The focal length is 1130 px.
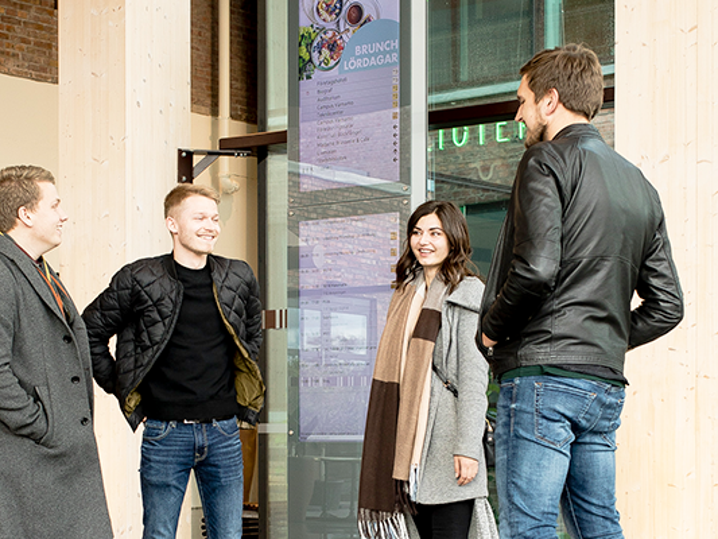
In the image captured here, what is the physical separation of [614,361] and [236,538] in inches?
71.8

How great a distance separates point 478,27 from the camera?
19.1 feet

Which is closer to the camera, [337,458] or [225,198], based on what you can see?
[337,458]

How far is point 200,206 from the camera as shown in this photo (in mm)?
3987

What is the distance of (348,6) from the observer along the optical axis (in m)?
5.59

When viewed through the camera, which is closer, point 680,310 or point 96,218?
point 680,310

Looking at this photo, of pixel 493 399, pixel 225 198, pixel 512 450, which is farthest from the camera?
pixel 225 198

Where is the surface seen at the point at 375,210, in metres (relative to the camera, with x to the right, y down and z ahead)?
(0.08, -0.28, 5.33)

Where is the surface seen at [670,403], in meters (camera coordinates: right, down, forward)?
(1.18, 0.51, 4.32)

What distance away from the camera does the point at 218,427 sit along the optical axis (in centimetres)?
398

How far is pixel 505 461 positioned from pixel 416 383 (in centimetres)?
109

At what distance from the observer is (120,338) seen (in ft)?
13.2

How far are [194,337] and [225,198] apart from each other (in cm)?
615

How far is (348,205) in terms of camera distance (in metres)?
5.46

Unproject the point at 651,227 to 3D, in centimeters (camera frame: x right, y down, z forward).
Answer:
(75, -11, 293)

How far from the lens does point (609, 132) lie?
5.39 m

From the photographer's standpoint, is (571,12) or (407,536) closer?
(407,536)

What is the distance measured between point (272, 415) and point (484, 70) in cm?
242

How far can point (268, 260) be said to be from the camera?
676 cm

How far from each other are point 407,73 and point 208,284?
5.77ft

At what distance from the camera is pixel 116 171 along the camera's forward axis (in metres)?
5.66

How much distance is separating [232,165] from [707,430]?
7.23 meters

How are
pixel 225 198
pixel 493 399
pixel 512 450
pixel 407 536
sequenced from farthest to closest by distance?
pixel 225 198
pixel 493 399
pixel 407 536
pixel 512 450
